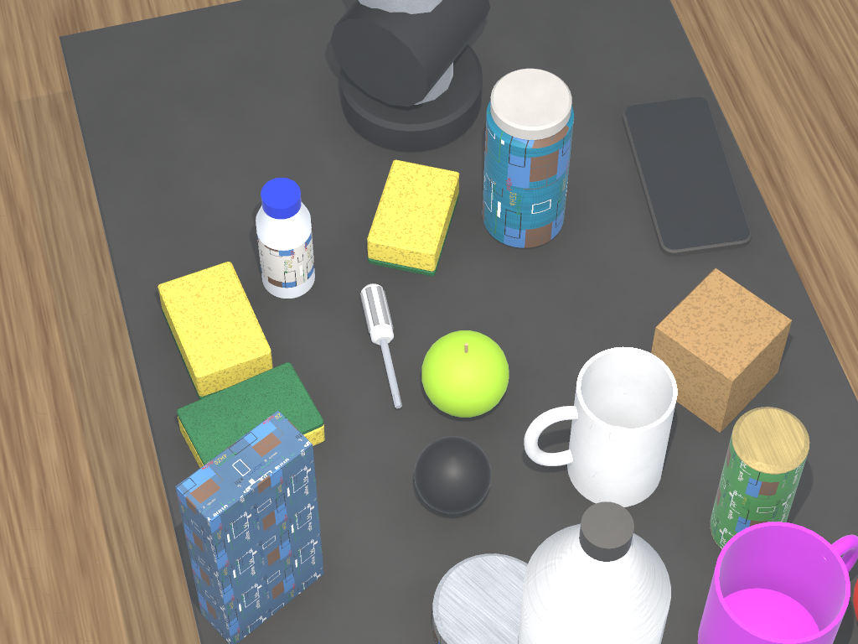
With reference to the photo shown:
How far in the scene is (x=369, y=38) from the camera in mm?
1592

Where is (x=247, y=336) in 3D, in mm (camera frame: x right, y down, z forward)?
(-138, 11, 1530)

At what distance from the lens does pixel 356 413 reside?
1.535m

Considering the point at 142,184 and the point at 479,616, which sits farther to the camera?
the point at 142,184

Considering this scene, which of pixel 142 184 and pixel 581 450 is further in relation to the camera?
pixel 142 184

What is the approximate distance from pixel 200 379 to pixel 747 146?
1.220 m

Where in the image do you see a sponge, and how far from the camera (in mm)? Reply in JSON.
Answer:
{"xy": [214, 329], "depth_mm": 1534}

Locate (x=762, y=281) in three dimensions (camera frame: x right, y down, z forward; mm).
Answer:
(267, -33, 1606)

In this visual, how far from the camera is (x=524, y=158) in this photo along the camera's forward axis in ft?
4.992

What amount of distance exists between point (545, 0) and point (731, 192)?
10.40 inches

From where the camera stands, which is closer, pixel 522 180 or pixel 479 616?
pixel 479 616

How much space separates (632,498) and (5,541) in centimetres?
98.3

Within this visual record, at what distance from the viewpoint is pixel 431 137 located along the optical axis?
5.452ft

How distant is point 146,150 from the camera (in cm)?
167.9

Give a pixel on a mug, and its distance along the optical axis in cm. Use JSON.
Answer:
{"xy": [607, 449], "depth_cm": 142.4}

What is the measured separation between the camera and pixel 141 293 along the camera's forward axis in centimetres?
159.7

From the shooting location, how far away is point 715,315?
58.94 inches

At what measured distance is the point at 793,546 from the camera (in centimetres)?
138.9

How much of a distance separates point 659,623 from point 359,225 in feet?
1.828
